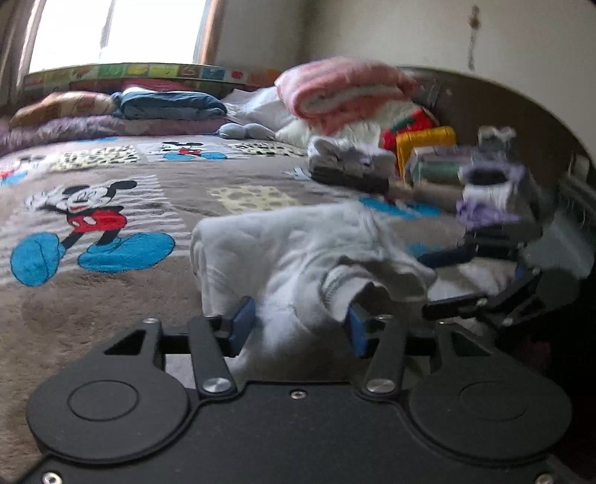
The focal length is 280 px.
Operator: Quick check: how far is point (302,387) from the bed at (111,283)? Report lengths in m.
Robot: 0.214 meters
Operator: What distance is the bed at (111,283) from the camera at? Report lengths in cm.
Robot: 20.0 centimeters
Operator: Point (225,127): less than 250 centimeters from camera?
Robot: yes
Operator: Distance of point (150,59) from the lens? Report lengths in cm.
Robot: 128.2 centimeters
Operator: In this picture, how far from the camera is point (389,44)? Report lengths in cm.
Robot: 126.1 centimeters
